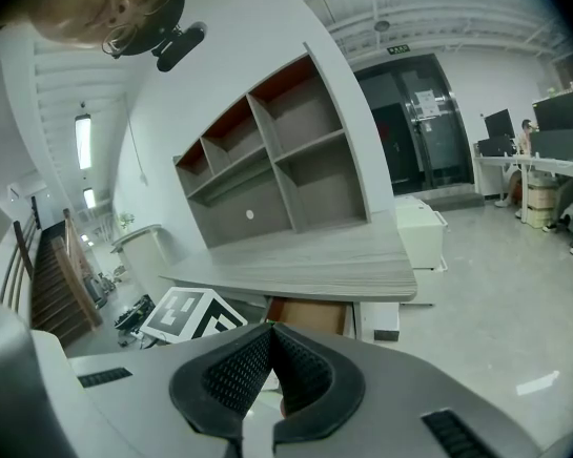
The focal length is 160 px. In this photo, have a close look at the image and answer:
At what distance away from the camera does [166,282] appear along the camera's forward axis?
1.120 metres

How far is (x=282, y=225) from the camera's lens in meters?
0.742

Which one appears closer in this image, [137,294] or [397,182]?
[137,294]

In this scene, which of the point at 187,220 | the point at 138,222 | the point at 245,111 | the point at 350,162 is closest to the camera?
the point at 350,162

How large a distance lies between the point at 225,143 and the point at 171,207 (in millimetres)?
839

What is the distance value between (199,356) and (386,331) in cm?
100.1

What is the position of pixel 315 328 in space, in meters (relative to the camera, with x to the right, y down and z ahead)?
(0.067, 0.216, 0.307)

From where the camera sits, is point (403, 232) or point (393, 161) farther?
point (393, 161)

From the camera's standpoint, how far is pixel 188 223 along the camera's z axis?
111.3cm

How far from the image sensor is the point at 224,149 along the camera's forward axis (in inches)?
28.83

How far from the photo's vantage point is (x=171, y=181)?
3.426 feet

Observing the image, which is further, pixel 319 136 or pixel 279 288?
pixel 319 136

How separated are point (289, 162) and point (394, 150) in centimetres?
383.3

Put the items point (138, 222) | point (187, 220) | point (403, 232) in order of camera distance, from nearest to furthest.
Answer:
point (403, 232) → point (187, 220) → point (138, 222)

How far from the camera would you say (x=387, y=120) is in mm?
2861

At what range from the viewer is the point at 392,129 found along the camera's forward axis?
113.90 inches

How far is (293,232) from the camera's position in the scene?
24.68 inches

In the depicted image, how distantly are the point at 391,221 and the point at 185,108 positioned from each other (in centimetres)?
120.9

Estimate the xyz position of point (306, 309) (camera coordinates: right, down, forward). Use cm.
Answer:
(5.0, 19.6, 35.7)

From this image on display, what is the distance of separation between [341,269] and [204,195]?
0.915 meters

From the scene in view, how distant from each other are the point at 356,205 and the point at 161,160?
1.429 m

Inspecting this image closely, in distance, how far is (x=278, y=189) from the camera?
2.269 ft

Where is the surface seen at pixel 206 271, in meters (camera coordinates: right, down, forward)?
(-0.272, 0.143, 0.488)
